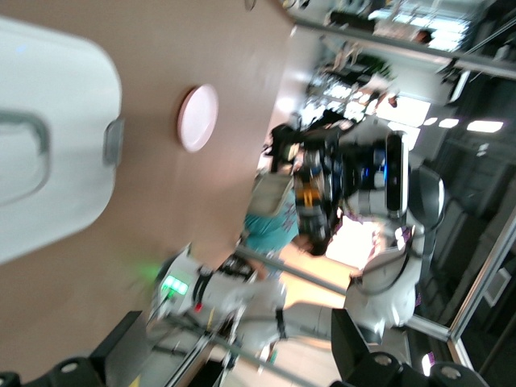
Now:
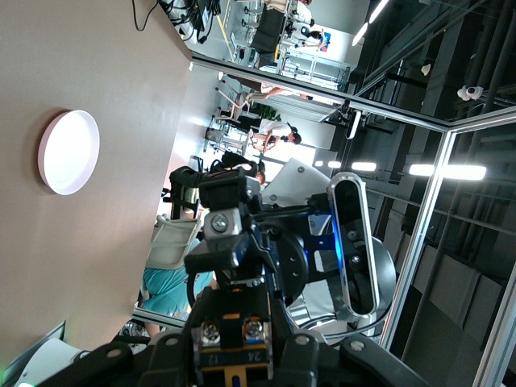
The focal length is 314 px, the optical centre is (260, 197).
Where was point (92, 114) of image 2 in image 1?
[213, 87]
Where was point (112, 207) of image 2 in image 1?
[224, 160]
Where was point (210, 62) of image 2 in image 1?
[311, 26]
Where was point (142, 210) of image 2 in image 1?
[246, 163]
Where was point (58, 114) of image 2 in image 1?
[191, 90]
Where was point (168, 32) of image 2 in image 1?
[272, 6]
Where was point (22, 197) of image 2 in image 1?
[169, 151]
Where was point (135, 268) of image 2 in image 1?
[238, 211]
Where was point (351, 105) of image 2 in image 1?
[458, 64]
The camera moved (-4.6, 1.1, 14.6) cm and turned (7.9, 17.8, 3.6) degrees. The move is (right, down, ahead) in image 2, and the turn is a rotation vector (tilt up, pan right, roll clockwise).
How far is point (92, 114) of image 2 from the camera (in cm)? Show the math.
In image 1: (213, 87)
Lens distortion: small
With the camera's turn undone = (213, 87) rotated by (-7.9, -17.8, -3.6) degrees = (103, 132)
Parallax in y = 132 - 114 = 18 px
Pixels from centre = 132 - 197 = -65 px
Depth = (focal length × move down - pixels from centre × move ahead) / parallax = (314 × 1.1 - (-65) × 14.6) / 18 = (345.4 - (-949)) / 18 = 1294.4 / 18 = 71.9 cm
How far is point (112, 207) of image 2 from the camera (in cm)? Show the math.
In image 1: (224, 160)
Lens distortion: small
With the camera's turn undone = (224, 160) rotated by (-7.9, -17.8, -3.6) degrees = (117, 208)
Parallax in x = 117 - 112 = 5 px, too small to triangulate
Depth by eye ≈ 94.7 cm
